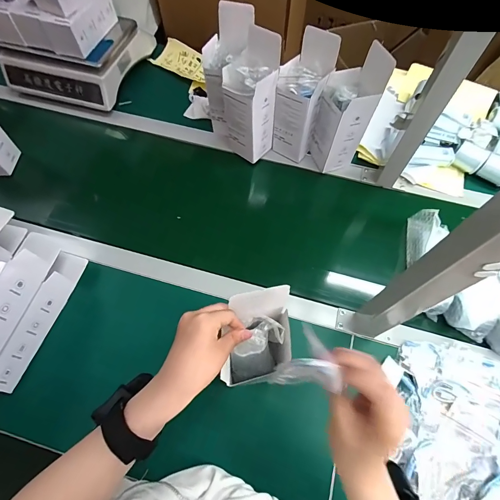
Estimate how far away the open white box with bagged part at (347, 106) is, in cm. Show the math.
Edges: (378, 41), (318, 168)
Actual span ≈ 28.1 cm
Span in pixels = √((378 - 318)² + (168 - 41)²) = 140 px
Focal length ≈ 310 px
Depth = focal length · actual span / span in pixels = 310 · 28.1 / 140 = 62.2 cm
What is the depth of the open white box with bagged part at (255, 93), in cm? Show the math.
Edges: (255, 24), (242, 157)
Actual span ≈ 27.1 cm
Span in pixels = √((255 - 242)² + (157 - 24)²) = 134 px
Depth = focal length · actual span / span in pixels = 310 · 27.1 / 134 = 62.7 cm
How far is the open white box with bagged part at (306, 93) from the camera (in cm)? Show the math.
Edges: (321, 29), (280, 154)
Actual span ≈ 26.9 cm
Span in pixels = √((321 - 280)² + (154 - 29)²) = 132 px
Depth = focal length · actual span / span in pixels = 310 · 26.9 / 132 = 63.2 cm
